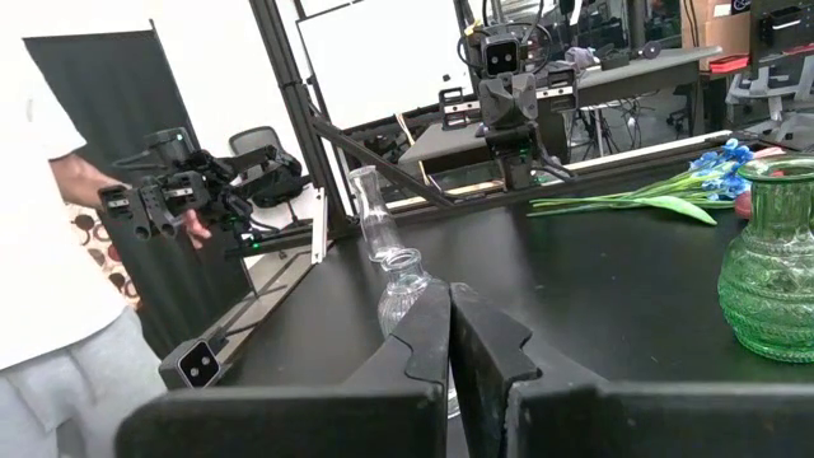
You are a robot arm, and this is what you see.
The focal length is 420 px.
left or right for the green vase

right

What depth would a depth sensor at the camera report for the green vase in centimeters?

26.9 cm

